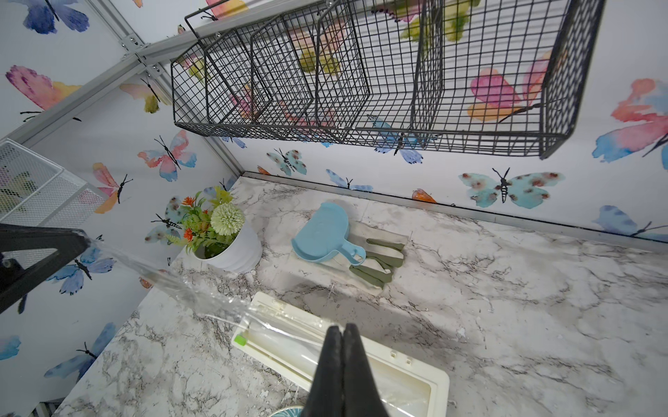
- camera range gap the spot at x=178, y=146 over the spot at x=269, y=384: 28.9 centimetres
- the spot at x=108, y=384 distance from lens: 53.0 centimetres
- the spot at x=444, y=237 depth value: 48.3 centimetres
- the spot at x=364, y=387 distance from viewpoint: 6.4 centimetres
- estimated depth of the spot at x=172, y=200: 72.8 centimetres
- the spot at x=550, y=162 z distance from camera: 37.0 centimetres
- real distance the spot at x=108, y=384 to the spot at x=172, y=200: 44.1 centimetres
